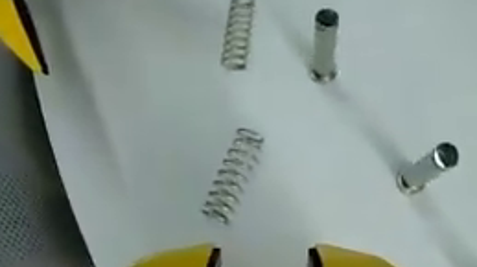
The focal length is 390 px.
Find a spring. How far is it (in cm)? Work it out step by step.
Pixel: (242, 159)
Opposite edges: (214, 219), (254, 130)
Apparent span = √((254 − 214)² + (219 − 130)²) = 98 px
Real span ≈ 5.5 cm
Distance from the camera = focal length × real span / apparent span = 390 × 5.5 / 98 = 21.9 cm
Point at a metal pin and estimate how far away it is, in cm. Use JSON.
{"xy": [442, 159], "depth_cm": 14.3}
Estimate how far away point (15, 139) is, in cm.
24.3
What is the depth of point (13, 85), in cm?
26.2
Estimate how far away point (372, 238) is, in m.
0.187
